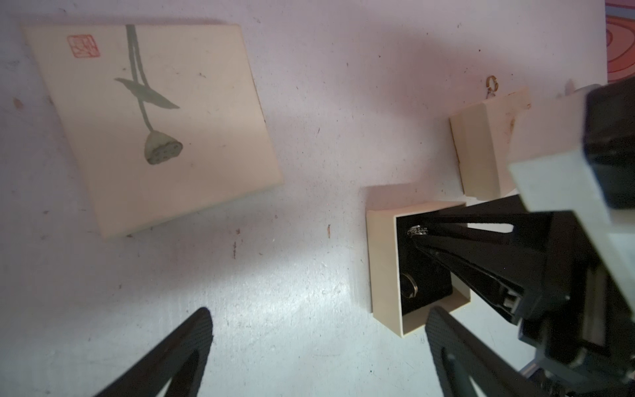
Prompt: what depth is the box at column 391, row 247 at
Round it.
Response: The depth is 17 centimetres.

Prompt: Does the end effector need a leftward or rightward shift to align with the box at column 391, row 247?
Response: For the box at column 391, row 247, it's right.

